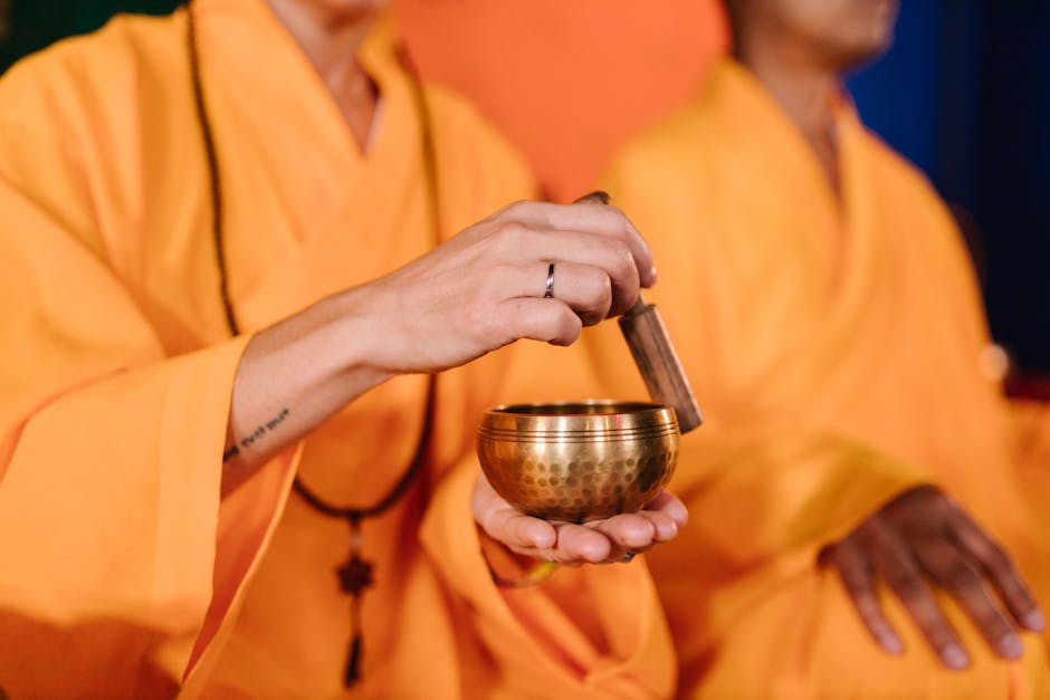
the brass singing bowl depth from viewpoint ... 0.795 meters
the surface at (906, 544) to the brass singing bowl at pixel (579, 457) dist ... 0.359 meters
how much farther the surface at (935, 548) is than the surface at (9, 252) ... 0.150 meters
